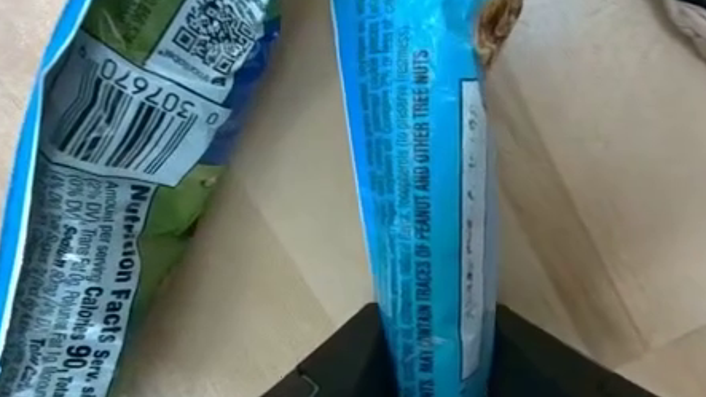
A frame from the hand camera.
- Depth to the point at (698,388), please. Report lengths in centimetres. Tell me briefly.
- Measured from the camera, the point at (698,388) is 10.3cm away.
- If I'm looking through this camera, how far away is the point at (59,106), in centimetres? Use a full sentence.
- Along the camera's viewing axis, the point at (59,106) is 7.9cm out.
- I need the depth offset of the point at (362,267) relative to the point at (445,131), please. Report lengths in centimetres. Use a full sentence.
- The depth gap between the point at (445,131) and the farther point at (362,267) is 3.6cm.
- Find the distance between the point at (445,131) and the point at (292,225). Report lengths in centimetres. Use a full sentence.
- The real-world distance between the point at (445,131) and the point at (292,225) is approximately 4.6cm.
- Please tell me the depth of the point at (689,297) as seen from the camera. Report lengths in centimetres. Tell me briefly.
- The point at (689,297) is at a depth of 10.0cm.
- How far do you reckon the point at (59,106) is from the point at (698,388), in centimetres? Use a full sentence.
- The 3D distance between the point at (59,106) and the point at (698,388) comes to 13.2cm.
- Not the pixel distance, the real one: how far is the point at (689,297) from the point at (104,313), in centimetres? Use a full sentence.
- The distance of the point at (689,297) from the point at (104,313) is about 11.3cm.
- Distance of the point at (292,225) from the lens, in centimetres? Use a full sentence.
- Along the camera's viewing axis, the point at (292,225) is 10.7cm out.
